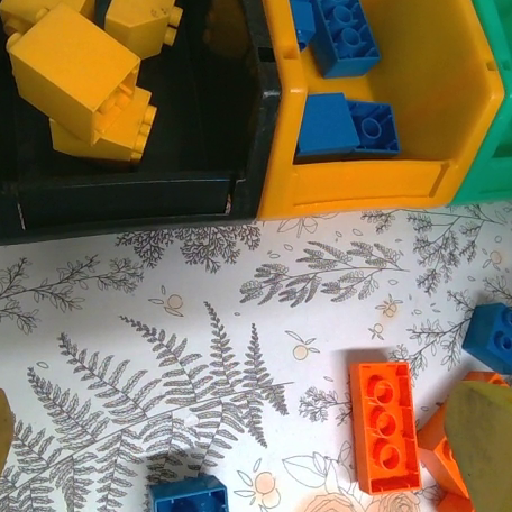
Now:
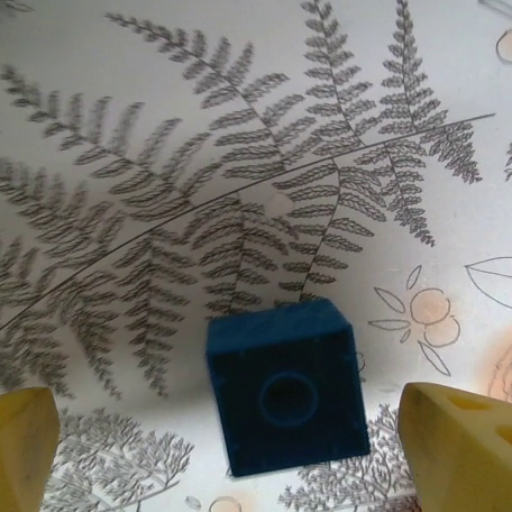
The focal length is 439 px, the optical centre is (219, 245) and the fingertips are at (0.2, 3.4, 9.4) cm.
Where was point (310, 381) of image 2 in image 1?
out of view
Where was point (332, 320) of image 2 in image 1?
[216, 486]
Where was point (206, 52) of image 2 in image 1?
[164, 339]
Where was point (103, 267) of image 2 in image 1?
[91, 450]
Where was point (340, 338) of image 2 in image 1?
[221, 494]
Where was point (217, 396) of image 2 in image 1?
out of view
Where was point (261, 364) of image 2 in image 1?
[180, 508]
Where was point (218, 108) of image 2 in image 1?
[167, 367]
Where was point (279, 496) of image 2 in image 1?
out of view
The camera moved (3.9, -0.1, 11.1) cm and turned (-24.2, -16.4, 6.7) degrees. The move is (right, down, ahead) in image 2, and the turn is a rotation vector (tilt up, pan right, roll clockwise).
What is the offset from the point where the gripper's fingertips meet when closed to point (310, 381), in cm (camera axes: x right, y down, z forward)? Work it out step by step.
Match in image 1: out of view, so can't triangulate
Estimated depth ≈ 9.5 cm
Right of the camera = (x − centre x) × depth ÷ focal length = (310 − 219) × 9.5 ÷ 439 = 2.0 cm
Down from the camera = (y − centre y) × depth ÷ focal length = (381 − 245) × 9.5 ÷ 439 = 2.9 cm
Offset = (right, down, depth) − fingertips = (2.0, 2.9, 9.5) − (0.2, 3.4, 9.4) = (1.8, -0.5, 0.1) cm
If I closed now, would that point be between the fingertips? yes
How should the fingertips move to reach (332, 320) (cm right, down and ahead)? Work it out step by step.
Match in image 1: (216, 486)
Lens distortion: too large to triangulate
Estimated depth ≈ 9.8 cm
Right of the camera = (x − centre x) × depth ÷ focal length = (332 − 219) × 9.8 ÷ 439 = 2.5 cm
Down from the camera = (y − centre y) × depth ÷ focal length = (320 − 245) × 9.8 ÷ 439 = 1.7 cm
Offset = (right, down, depth) − fingertips = (2.5, 1.7, 9.8) − (0.2, 3.4, 9.4) = (2.3, -1.7, 0.4) cm
If I closed now, would that point be between the fingertips? maybe
